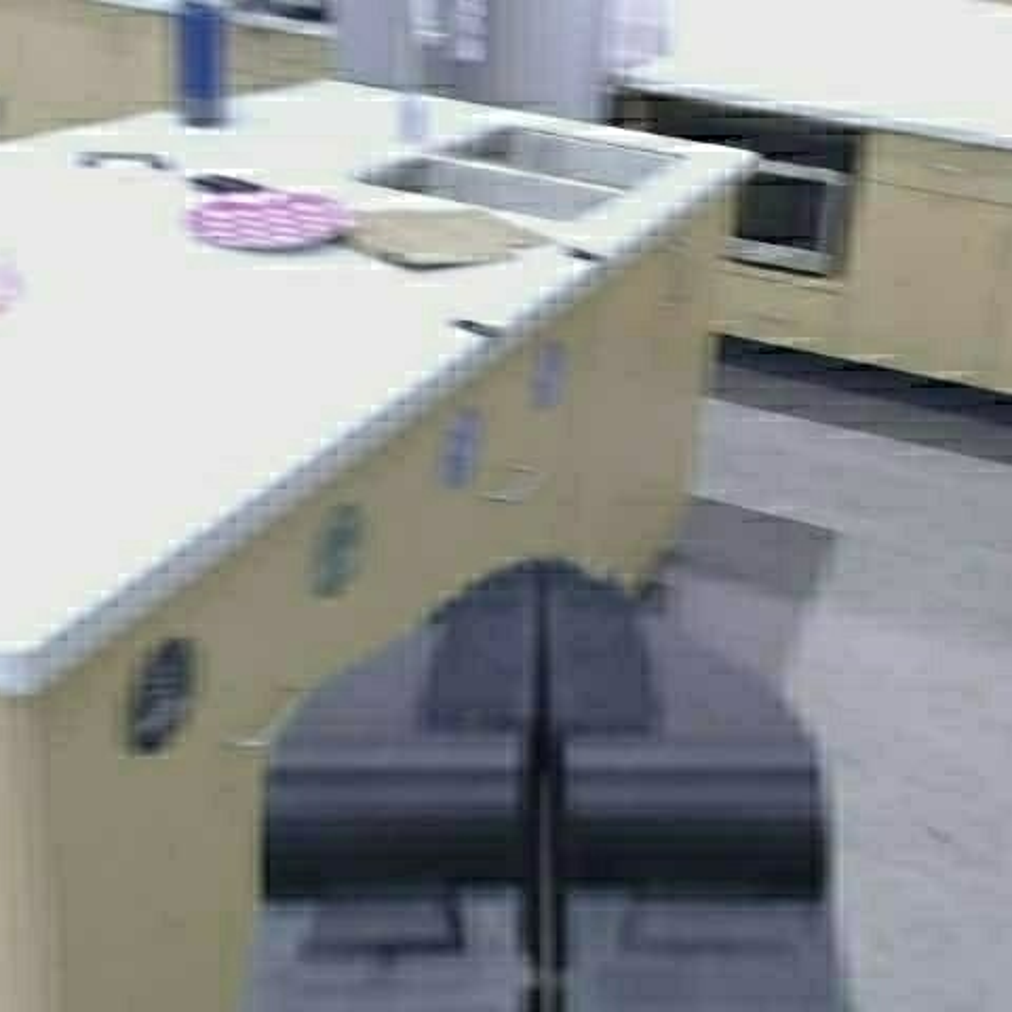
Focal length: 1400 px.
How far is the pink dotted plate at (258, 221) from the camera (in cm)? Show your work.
Physical size: about 20.0 cm
Opposite edges: (188, 221), (353, 221)
Size in pixels = 353 - 188 = 165 px
Distance = focal length * physical size / size in pixels = 1400 * 20.0 / 165 = 169.7 cm
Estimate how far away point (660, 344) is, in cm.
236.7
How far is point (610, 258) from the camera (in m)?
1.86
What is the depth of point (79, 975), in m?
1.01
